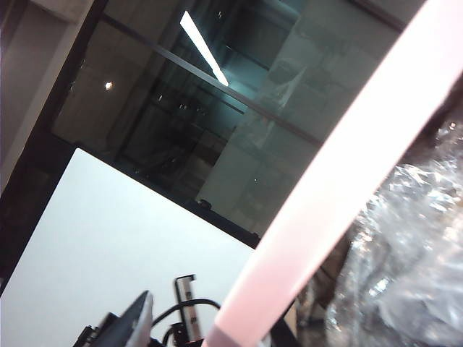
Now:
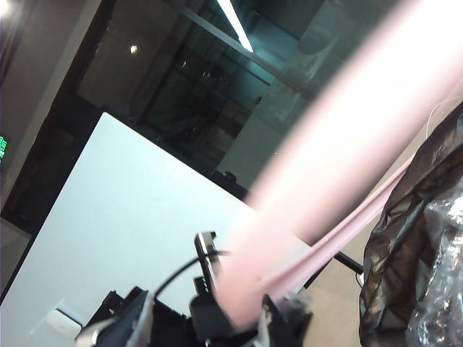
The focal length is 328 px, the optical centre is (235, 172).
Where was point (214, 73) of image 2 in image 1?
[190, 105]
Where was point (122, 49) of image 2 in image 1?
[97, 86]
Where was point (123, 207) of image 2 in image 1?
[98, 242]
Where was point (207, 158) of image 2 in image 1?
[187, 188]
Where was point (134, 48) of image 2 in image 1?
[110, 84]
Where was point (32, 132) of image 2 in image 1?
[6, 172]
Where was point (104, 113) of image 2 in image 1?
[77, 150]
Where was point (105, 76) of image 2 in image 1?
[81, 113]
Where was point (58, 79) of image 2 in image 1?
[32, 118]
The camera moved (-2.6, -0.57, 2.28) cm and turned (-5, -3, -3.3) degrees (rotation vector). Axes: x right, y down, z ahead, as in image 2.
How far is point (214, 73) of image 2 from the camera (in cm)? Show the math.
Same point in image 1: (190, 105)
Lens distortion: small
Without the rotation = (190, 105) rotated by (5, 3, 3.3) degrees = (211, 73)
Parallax in x = 211 − 214 = -3 px, too small to triangulate
Estimated depth ≈ 287.1 cm
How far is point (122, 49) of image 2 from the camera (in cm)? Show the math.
Same point in image 1: (97, 86)
Lens distortion: small
Without the rotation = (97, 86) rotated by (5, 3, 3.3) degrees = (119, 49)
Parallax in x = 119 − 122 = -3 px, too small to triangulate
Estimated depth ≈ 285.4 cm
